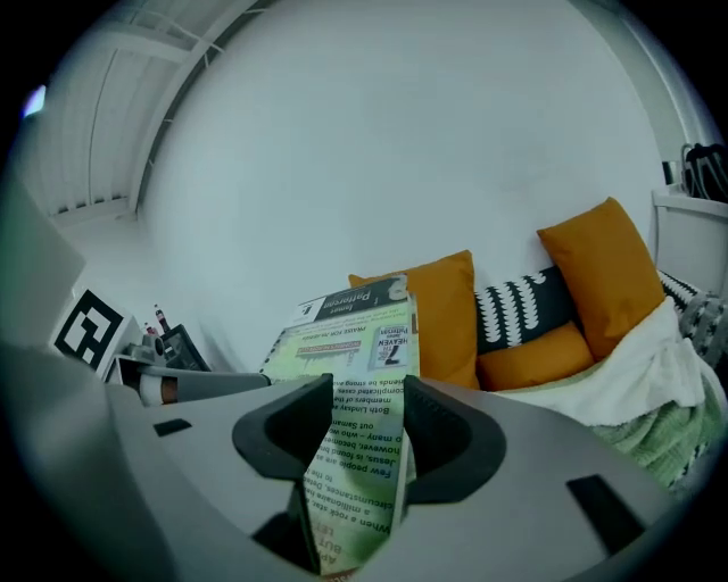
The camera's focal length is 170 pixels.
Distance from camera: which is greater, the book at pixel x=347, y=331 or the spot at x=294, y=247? I'd go with the spot at x=294, y=247.
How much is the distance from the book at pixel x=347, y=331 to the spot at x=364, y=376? It comes to 0.041 metres.
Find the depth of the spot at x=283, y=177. It's roughly 0.550 metres from the lens.
